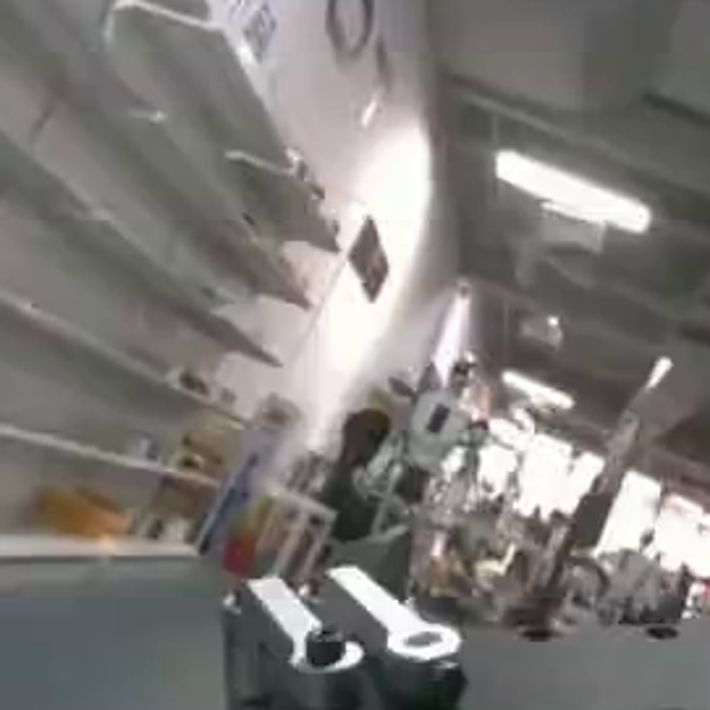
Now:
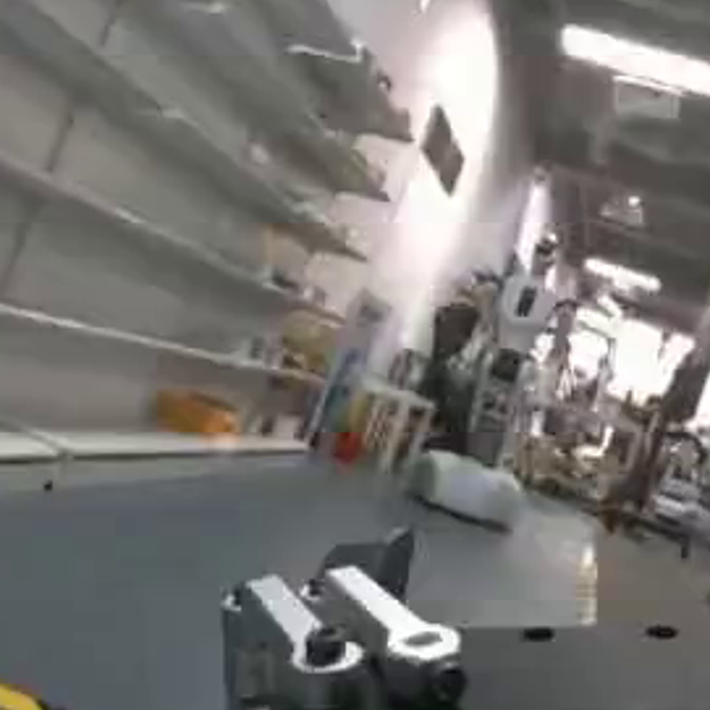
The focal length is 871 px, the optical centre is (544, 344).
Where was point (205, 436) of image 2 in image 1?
[87, 537]
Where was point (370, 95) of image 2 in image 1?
[302, 205]
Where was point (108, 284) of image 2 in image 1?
[3, 376]
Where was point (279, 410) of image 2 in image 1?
[170, 511]
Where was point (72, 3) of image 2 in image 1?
[6, 99]
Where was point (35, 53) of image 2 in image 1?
out of view
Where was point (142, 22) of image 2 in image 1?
[77, 121]
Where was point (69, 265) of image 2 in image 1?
out of view
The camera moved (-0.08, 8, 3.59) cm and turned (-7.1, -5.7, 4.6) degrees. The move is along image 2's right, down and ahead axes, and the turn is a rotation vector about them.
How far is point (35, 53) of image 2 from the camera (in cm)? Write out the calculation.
Same point in image 1: out of view, so can't triangulate
Depth by eye ≈ 224.5 cm
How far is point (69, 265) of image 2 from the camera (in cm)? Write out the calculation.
Same point in image 1: out of view, so can't triangulate
Depth by eye ≈ 265.7 cm
